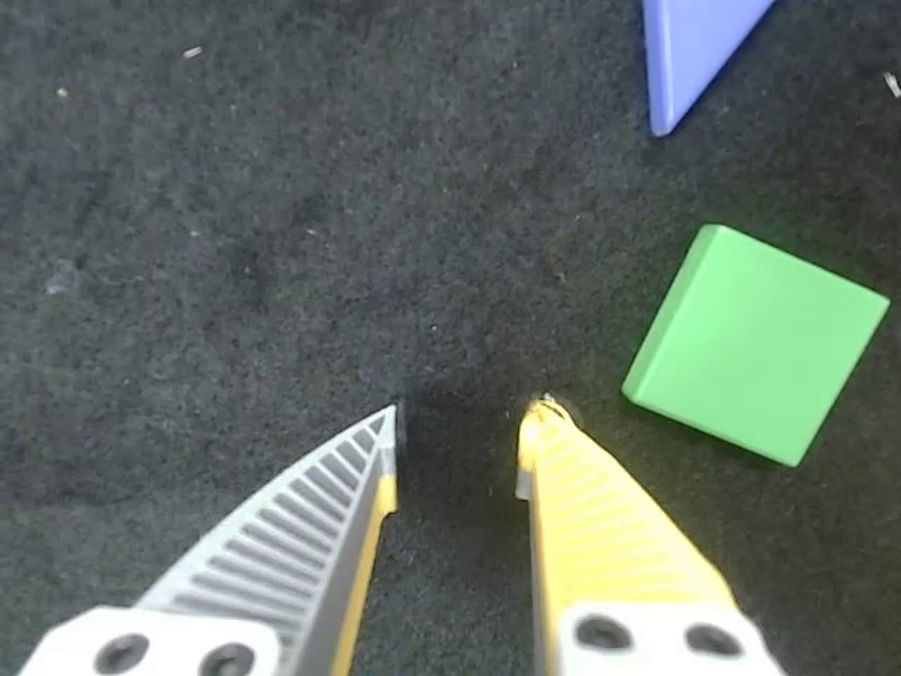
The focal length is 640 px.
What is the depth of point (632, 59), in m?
0.124
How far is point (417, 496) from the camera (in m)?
0.146
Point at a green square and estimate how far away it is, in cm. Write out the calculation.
Position in the image: (753, 345)
Endpoints: (662, 305), (842, 387)
Apparent size = sqrt((842 - 662)^2 + (387 - 305)^2) = 198 px
Real size: about 3.9 cm
Depth = focal length * real size / apparent size = 640 * 3.9 / 198 = 12.6 cm
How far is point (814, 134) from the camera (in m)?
0.126
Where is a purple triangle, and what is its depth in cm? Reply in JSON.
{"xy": [697, 48], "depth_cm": 11.9}
